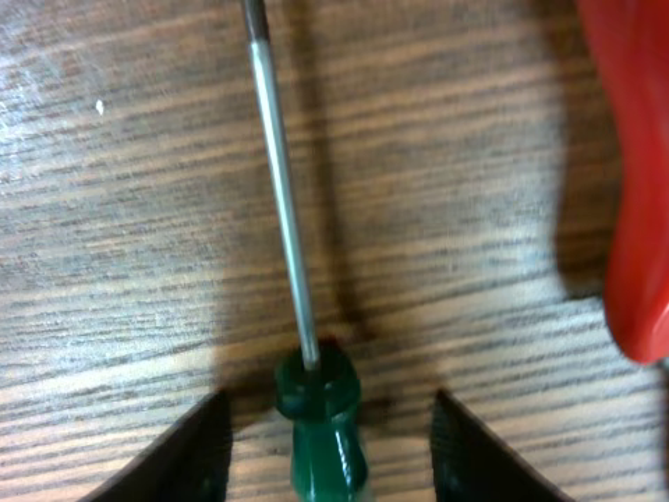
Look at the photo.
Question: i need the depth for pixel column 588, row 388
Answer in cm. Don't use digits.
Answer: Nine centimetres.

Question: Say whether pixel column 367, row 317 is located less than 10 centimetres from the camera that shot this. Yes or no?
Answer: Yes.

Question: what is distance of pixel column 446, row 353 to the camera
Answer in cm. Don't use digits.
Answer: Nine centimetres.

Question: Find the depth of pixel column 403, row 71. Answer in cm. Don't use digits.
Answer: Seven centimetres.

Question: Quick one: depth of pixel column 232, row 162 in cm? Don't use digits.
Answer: Seven centimetres.

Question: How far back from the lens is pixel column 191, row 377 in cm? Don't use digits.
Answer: Nine centimetres.

